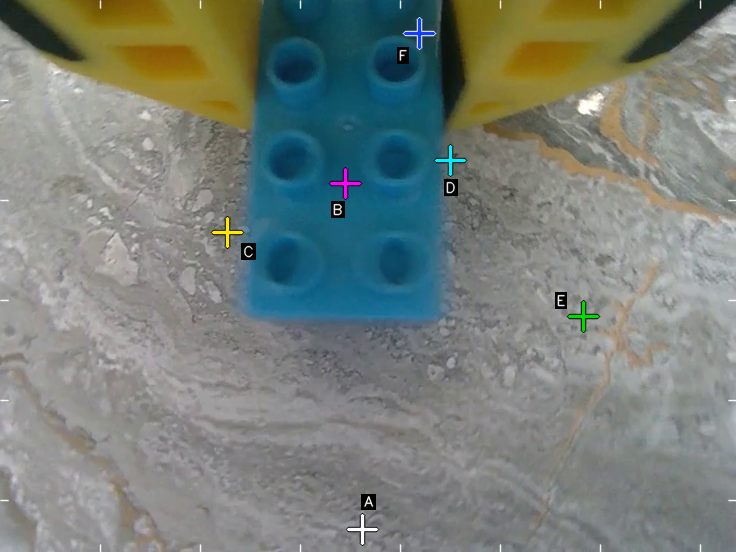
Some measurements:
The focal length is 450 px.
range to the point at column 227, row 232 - 9.2 centimeters
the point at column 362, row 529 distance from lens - 8.1 centimeters
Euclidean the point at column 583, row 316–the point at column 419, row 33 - 6.0 centimeters
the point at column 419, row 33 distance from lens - 7.9 centimeters
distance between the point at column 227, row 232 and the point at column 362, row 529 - 6.2 centimeters
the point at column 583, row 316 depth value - 8.6 centimeters
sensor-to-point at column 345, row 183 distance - 7.4 centimeters
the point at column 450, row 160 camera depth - 9.2 centimeters
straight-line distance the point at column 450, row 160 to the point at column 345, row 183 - 2.9 centimeters
